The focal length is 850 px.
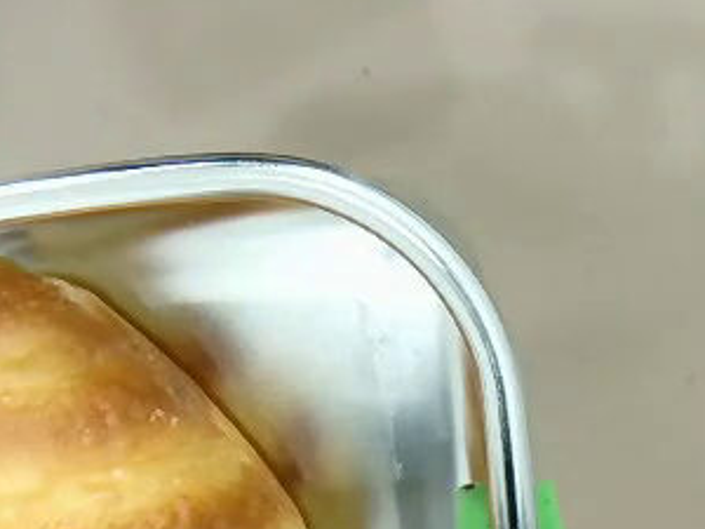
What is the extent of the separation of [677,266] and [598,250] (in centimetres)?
3.3

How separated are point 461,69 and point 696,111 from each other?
0.096 metres

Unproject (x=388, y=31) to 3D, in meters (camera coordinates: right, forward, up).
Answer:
(0.013, 0.346, 0.096)

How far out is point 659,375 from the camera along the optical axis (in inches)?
13.22

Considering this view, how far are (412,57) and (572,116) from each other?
0.228 ft

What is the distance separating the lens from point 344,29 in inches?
13.80

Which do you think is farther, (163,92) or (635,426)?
(163,92)

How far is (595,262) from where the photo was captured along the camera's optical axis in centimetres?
33.7

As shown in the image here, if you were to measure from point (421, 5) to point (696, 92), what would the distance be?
11.6 centimetres

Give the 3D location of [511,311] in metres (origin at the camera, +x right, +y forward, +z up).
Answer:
(0.065, 0.349, -0.019)

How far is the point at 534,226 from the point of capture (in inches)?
13.43

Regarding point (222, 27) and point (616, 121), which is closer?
point (616, 121)

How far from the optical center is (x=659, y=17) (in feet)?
1.036

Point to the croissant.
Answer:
[106,494]

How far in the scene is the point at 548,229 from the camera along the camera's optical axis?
34.0cm

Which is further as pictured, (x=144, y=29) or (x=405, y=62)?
(x=144, y=29)

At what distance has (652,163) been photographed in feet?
1.067

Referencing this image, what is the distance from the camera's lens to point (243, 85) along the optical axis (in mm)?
366
